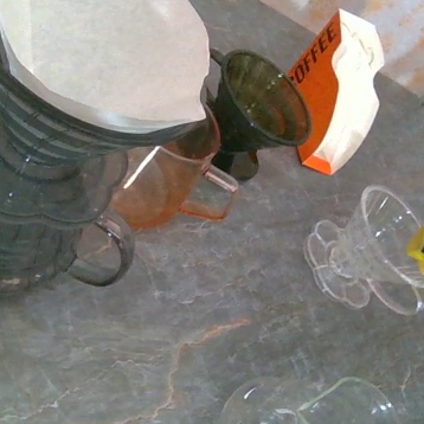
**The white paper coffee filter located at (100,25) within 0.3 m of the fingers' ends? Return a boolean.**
true

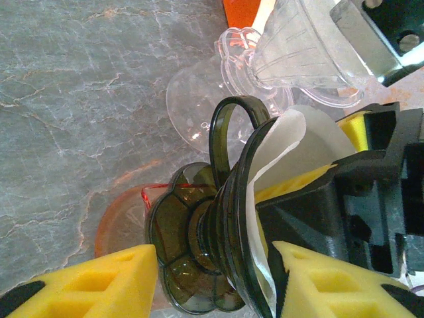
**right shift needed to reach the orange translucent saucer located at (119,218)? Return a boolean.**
false

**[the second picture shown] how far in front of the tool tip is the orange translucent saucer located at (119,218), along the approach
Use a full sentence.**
Measured along the approach axis, the fingertips are short of the orange translucent saucer located at (119,218) by 0.108 m.

